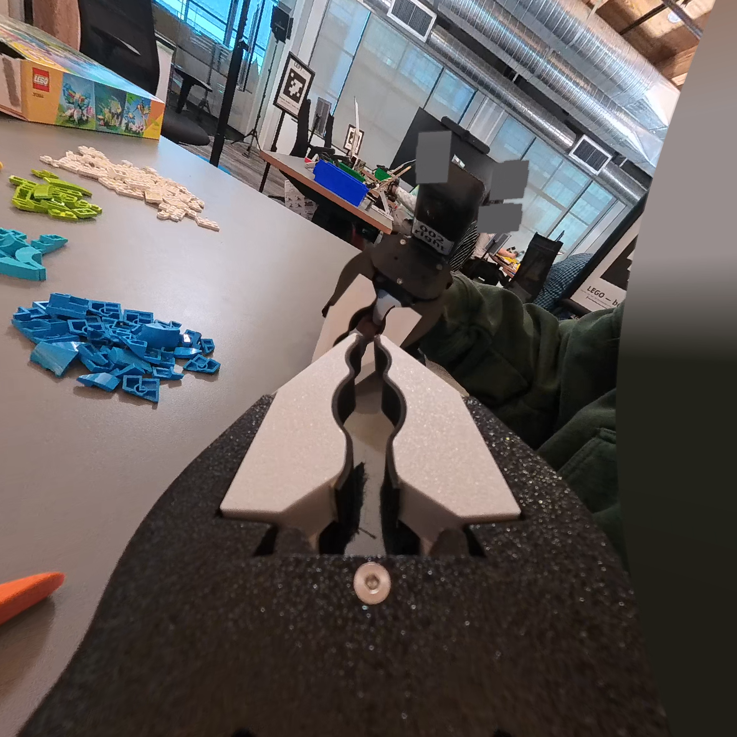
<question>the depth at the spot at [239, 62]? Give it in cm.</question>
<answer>~157.8 cm</answer>
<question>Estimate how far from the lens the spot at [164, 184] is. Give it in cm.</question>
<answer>~40.6 cm</answer>
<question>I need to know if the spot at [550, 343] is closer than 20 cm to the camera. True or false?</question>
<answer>false</answer>
